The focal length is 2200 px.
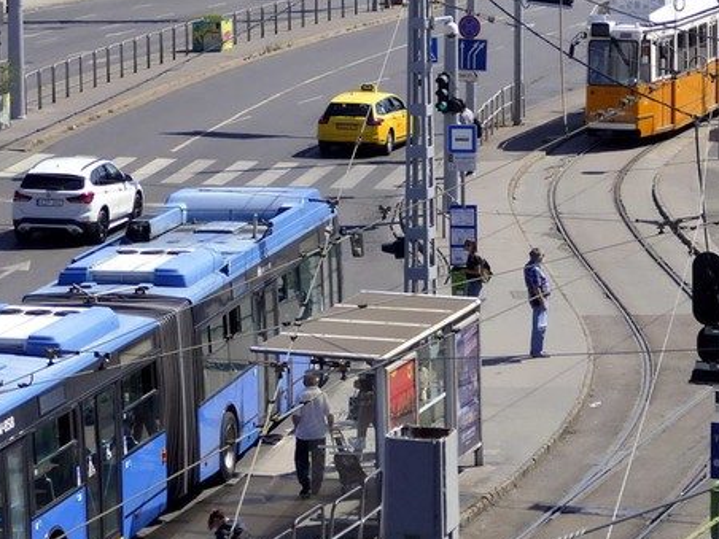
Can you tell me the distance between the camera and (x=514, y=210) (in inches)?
1604

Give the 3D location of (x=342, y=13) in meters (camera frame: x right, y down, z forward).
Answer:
(-0.53, -8.22, 70.53)

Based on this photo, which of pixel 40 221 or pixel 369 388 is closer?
pixel 369 388

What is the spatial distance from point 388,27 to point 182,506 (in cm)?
4569

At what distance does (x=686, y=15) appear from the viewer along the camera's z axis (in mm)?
47093

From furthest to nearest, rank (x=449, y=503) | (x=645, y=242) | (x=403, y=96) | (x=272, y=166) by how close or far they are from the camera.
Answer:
(x=403, y=96)
(x=272, y=166)
(x=645, y=242)
(x=449, y=503)

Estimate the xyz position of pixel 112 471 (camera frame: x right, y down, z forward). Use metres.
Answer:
(-2.36, 1.93, 21.20)

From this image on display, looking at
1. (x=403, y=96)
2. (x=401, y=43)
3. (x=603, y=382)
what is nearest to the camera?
(x=603, y=382)

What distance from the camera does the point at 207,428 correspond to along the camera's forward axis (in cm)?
2380

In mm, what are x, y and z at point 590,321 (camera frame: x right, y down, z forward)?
(3410, 775, 32249)

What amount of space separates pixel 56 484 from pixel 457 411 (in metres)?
4.85

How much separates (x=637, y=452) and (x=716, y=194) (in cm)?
1635

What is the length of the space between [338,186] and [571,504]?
19862 mm

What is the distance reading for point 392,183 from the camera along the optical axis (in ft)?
142

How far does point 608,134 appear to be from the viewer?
48.3 metres

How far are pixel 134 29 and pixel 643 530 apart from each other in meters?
47.3

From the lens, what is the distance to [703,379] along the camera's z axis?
806 inches

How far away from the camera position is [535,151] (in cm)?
4689

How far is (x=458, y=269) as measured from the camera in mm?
30490

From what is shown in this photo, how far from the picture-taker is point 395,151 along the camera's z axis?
1847 inches

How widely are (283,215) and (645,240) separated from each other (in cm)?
1139

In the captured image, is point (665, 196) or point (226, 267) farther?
point (665, 196)

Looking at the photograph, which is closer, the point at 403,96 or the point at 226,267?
the point at 226,267
